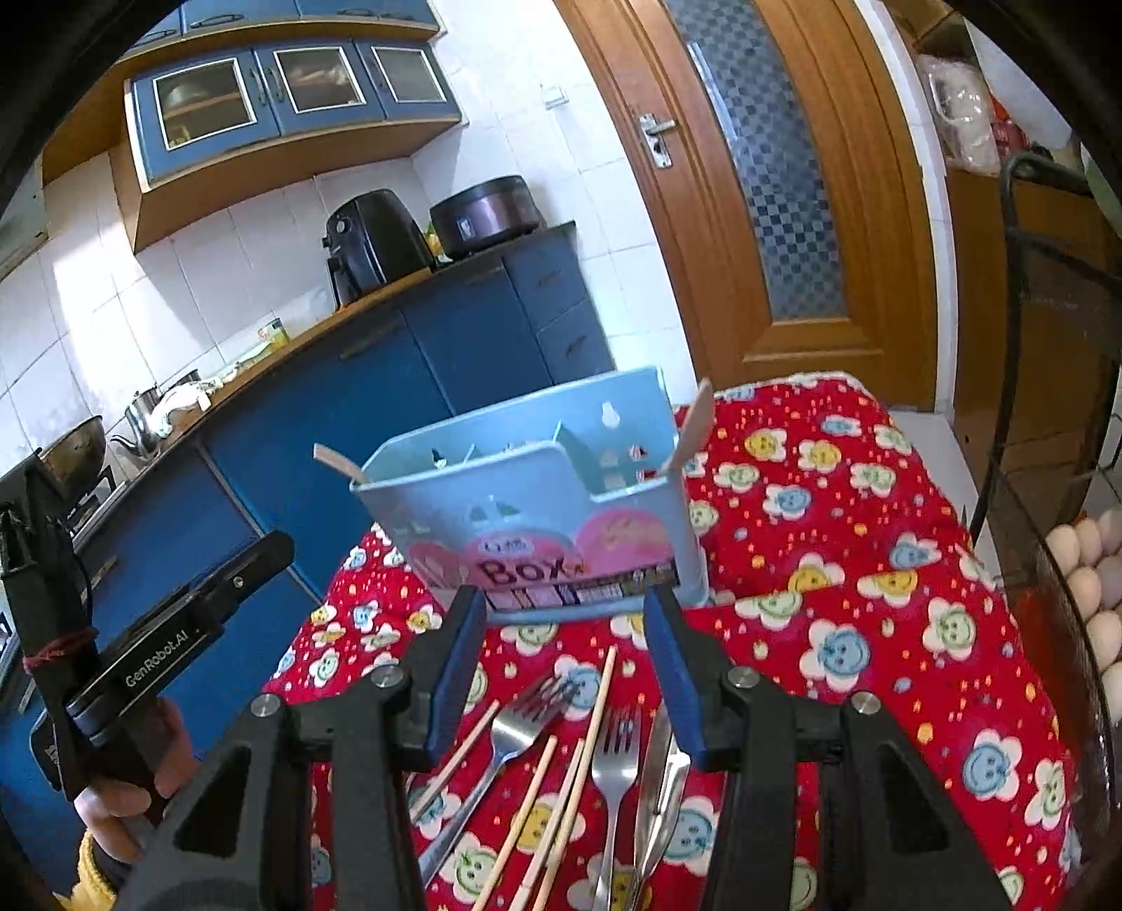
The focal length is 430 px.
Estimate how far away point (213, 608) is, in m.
0.123
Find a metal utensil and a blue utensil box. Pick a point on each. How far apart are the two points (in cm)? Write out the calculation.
Metal utensil: pixel (524, 719), depth ≈ 20.7 cm
Blue utensil box: pixel (539, 497), depth ≈ 20.7 cm
Gap in the image plane ≈ 12.0 cm
Depth gap = 20.7 - 20.7 = 0.0 cm
Total distance = √(gap in the image plane² + depth gap²) = √(12.0² + 0.0²) = 12.0 cm
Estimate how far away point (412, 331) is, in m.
0.788
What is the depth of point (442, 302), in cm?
84.8
